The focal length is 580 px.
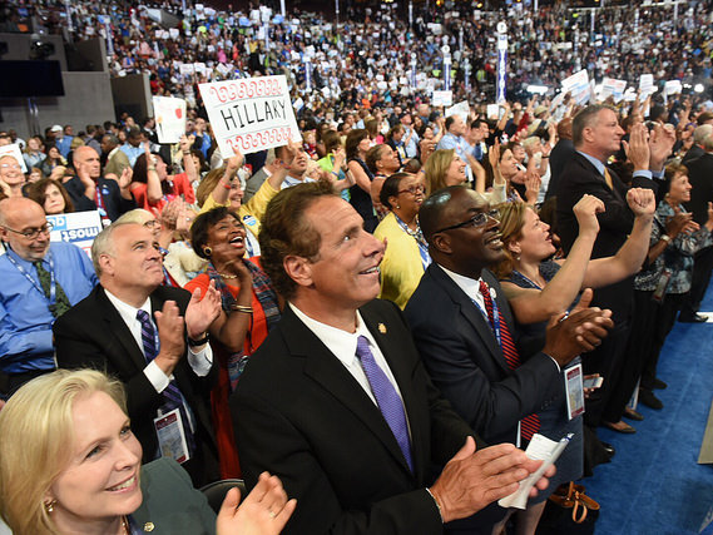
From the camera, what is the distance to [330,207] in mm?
1693

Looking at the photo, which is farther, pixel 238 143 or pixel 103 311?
pixel 238 143

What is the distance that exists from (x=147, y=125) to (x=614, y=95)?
10.1m

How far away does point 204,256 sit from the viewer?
282 centimetres

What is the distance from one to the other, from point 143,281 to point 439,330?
1254 mm

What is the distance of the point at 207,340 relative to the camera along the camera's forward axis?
2476 millimetres

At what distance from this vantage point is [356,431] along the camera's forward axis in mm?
1517

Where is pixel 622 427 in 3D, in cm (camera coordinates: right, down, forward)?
(178, 108, 385)

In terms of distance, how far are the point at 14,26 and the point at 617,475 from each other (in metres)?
17.5

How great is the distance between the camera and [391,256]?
319 cm

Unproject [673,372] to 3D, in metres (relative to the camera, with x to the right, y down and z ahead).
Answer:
(2.56, 0.85, 4.64)

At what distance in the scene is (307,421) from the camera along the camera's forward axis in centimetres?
147

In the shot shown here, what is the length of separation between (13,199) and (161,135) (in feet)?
11.9

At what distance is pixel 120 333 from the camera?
232cm

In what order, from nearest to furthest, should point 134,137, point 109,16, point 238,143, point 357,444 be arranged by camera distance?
point 357,444
point 238,143
point 134,137
point 109,16

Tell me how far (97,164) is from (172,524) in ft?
15.9

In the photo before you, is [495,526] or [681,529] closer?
[495,526]

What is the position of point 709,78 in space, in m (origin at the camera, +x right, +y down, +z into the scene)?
(12.56, -6.73, 20.39)

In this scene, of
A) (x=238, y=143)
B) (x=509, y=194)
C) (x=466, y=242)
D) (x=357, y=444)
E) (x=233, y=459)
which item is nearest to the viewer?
(x=357, y=444)

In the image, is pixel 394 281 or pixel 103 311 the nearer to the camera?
pixel 103 311

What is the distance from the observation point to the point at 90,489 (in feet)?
4.53

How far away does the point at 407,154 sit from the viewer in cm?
929

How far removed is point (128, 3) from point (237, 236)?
2191 centimetres
